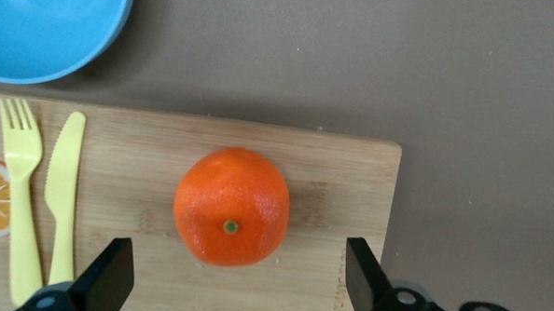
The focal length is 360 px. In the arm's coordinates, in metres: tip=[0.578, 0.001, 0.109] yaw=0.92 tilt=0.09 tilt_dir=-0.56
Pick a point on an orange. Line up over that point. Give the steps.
Orange: pixel (232, 197)
Spot straight below the gripper: (244, 203)
Offset right in the picture: about -0.007 m
Offset up in the picture: about 0.003 m
Picture right, in the arm's axes = (cos(yaw), sin(yaw)) = (cos(0.92), sin(0.92)) = (0.606, 0.796)
Picture up, in the arm's axes = (-sin(yaw), cos(yaw)) = (-0.796, 0.606)
Move = offset right * picture right + offset up * picture up = -0.007 * (0.606, 0.796) + 0.003 * (-0.796, 0.606) = (-0.007, -0.004) m
Goal = tip + move = (0.578, 0.001) + (-0.007, -0.004) = (0.571, -0.003) m
Distance to move = sqrt((-0.007)^2 + (-0.004)^2) = 0.008 m
Lined up to begin with (within 0.02 m)? 0.008 < 0.02, so yes
